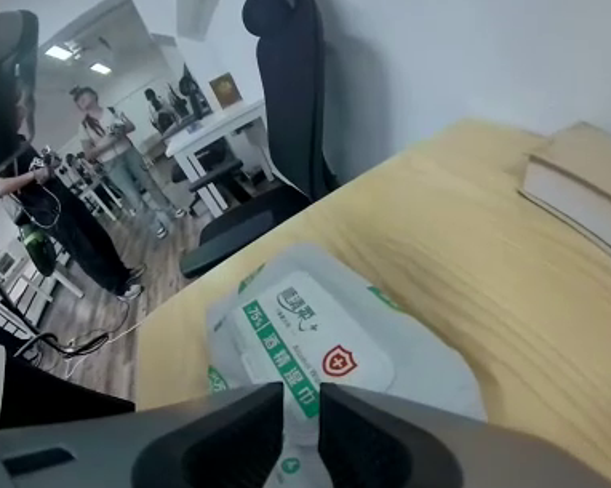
How far is pixel [240, 53] from where the picture was taken? A rough figure will do.

It's about 1175 millimeters away.

In this picture, how far from the camera is the red shield label at [333, 354]? A rough figure will do.

Close to 121 millimeters.

the camera and pixel [85, 285] more than 4000 millimeters apart? True or false?

False.

Depth reading at pixel [379, 50]? A rough figure will do.

448 millimeters or so.

So how far is the red shield label at [333, 354] from pixel [240, 53]? A rough figure will do.

Around 1598 millimeters.

Guess how far pixel [162, 116] is from the lens. A rough figure will do.

It's roughly 3414 millimeters from the lens.

When you look at this picture and think about how far things are from the camera, which would you say is nearer, pixel [231, 421] or pixel [496, 295]?

Pixel [231, 421] is closest.

